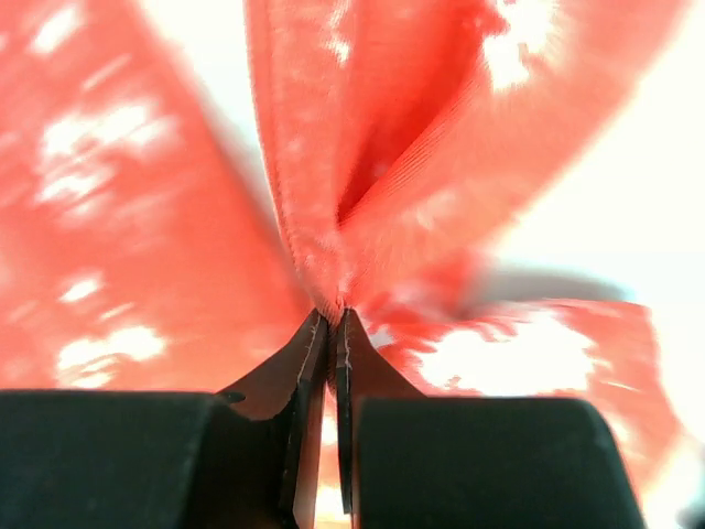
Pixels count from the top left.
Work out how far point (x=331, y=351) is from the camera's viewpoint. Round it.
10 centimeters.
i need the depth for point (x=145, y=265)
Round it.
21 centimeters.
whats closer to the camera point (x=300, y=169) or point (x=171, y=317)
Point (x=300, y=169).
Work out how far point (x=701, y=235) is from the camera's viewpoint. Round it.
23 centimeters.
